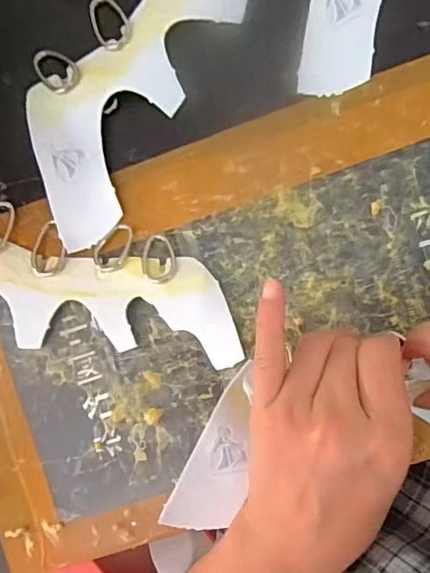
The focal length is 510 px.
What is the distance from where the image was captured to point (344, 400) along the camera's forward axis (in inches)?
8.13

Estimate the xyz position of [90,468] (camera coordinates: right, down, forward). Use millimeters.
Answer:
(-74, 110, 296)

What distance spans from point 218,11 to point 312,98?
0.071 metres

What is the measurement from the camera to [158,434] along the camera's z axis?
288 mm

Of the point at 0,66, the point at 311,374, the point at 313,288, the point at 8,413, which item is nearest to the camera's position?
the point at 311,374

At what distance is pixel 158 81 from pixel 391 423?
0.763 feet

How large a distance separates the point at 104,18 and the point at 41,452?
0.253 metres

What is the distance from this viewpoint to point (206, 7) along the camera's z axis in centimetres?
32.7

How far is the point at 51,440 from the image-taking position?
0.308 meters

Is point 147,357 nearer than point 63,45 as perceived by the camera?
Yes

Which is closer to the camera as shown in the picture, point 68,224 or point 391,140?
point 391,140

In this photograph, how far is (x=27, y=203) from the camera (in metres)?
0.337

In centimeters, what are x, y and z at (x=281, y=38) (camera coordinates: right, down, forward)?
(4.0, -12.8, 31.5)

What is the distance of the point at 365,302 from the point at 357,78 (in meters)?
0.120

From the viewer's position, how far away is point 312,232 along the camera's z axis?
0.292m

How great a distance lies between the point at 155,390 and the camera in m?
0.293

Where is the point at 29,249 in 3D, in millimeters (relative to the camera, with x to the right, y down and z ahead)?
(-107, -16, 328)

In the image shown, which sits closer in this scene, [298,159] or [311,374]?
[311,374]

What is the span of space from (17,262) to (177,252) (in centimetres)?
9.6

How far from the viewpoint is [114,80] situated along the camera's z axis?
0.332m

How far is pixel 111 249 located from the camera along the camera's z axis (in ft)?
1.034

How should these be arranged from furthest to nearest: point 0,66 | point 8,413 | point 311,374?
1. point 0,66
2. point 8,413
3. point 311,374

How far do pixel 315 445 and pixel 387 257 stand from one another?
0.127 metres
